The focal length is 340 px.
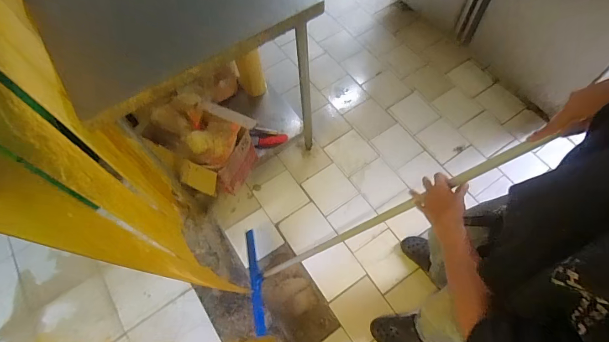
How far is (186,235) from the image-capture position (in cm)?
152.4

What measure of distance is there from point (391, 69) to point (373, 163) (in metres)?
0.645

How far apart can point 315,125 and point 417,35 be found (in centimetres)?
83.7

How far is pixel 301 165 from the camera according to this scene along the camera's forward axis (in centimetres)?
166.3

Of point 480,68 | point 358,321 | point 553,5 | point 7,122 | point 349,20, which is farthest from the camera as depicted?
point 349,20

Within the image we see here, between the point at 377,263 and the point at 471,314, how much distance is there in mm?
982

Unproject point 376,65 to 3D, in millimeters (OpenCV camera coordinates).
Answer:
(420, -617, 1964)

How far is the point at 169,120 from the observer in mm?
1328

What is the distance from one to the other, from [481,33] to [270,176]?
4.401ft

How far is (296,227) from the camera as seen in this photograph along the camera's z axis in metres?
1.524

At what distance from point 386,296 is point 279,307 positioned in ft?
1.472

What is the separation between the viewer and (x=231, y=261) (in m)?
1.494

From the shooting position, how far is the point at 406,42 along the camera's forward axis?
1.971 metres

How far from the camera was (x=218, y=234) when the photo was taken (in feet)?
5.127

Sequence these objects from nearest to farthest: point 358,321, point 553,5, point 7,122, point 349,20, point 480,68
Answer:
1. point 7,122
2. point 358,321
3. point 553,5
4. point 480,68
5. point 349,20

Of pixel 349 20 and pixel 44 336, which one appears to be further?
pixel 349 20

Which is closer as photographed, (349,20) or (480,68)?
(480,68)

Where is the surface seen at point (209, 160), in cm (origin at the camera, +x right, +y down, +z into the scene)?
(-34.7, -3.8, 123.1)

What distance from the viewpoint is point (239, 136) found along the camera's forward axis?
1250mm

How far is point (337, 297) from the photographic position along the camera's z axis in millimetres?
1401

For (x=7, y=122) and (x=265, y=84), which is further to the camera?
(x=265, y=84)

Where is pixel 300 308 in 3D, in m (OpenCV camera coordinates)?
(-0.018, 0.571, 1.400)

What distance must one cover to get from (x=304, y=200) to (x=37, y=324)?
1231 millimetres
